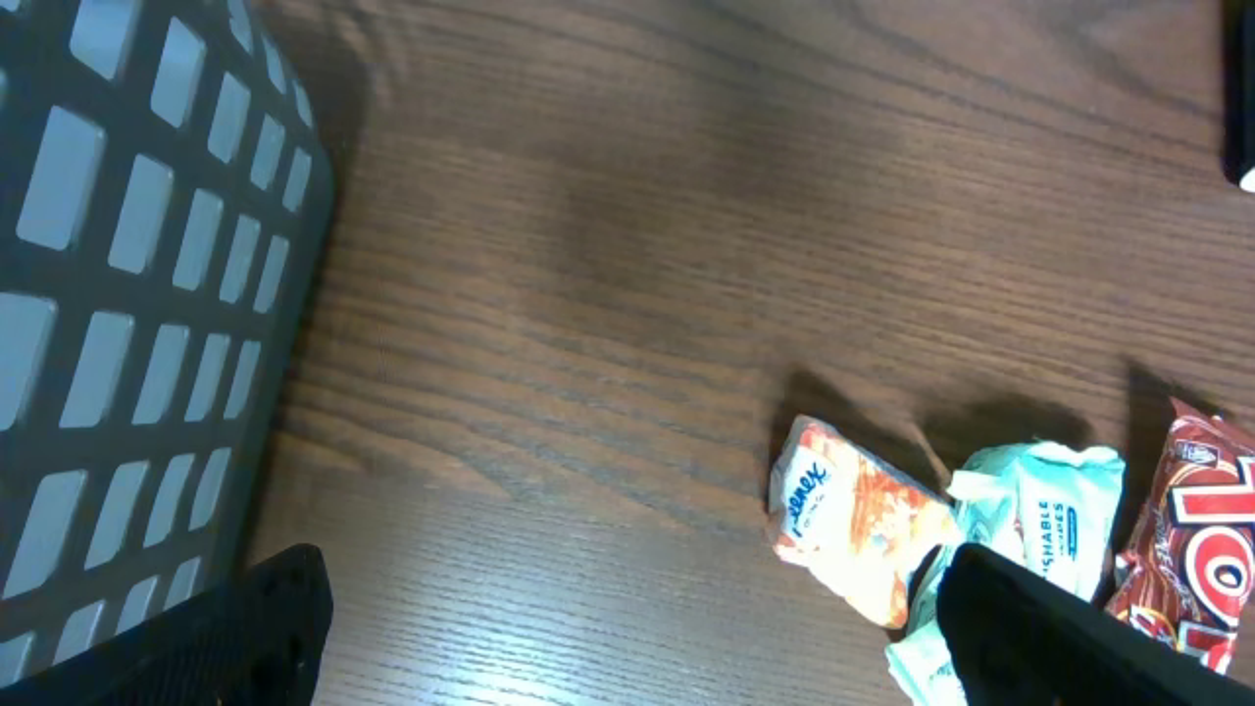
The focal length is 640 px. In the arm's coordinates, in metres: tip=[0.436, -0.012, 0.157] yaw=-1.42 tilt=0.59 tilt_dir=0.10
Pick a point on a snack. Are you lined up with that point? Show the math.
Snack: at (859, 522)
Spot straight below the gripper: (615, 492)
Gap right in the image: about 0.084 m
Gap up in the image: about -0.007 m
Image right, in the arm's axes = (cos(yaw), sin(yaw)) = (cos(-1.42), sin(-1.42)) = (0.150, -0.989)
Image up, in the arm's axes = (-sin(yaw), cos(yaw)) = (0.989, 0.150)
Move = gap right * image right + gap up * image up = 0.084 * (0.150, -0.989) + (-0.007) * (0.989, 0.150) = (0.006, -0.084) m
New position = tip + move = (0.436, -0.012) + (0.006, -0.084) = (0.442, -0.096) m
Distance to move = sqrt(0.006^2 + (-0.084)^2) = 0.084 m
Lined up (within 0.02 m)? 0.084 >= 0.02, so no
